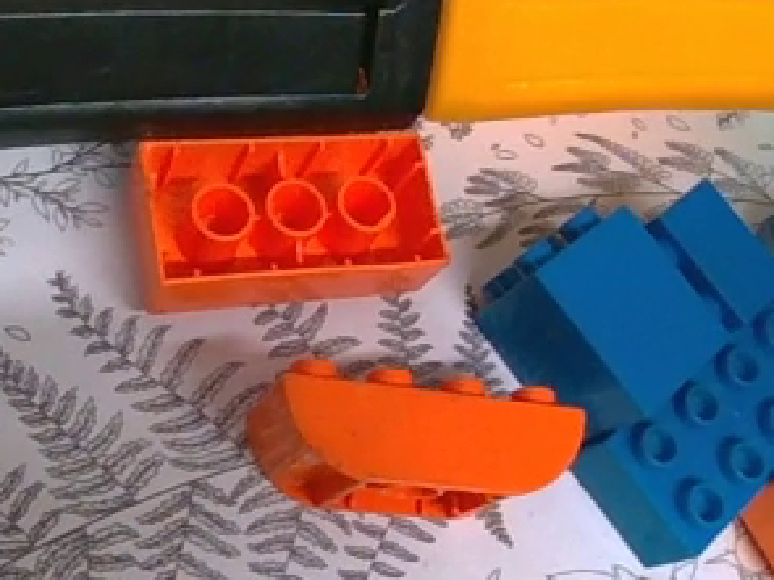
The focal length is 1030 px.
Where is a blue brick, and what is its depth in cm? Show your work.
Pixel: (670, 476)
Endpoints: (680, 390), (756, 490)
Apparent span = sqrt((756 - 680)**2 + (490 - 390)**2) = 126 px
True span ~ 2.7 cm
Distance from the camera = focal length * true span / apparent span = 1030 * 2.7 / 126 = 22.1 cm
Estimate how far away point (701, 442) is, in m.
0.229
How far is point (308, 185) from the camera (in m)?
0.218
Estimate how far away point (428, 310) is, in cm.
24.1
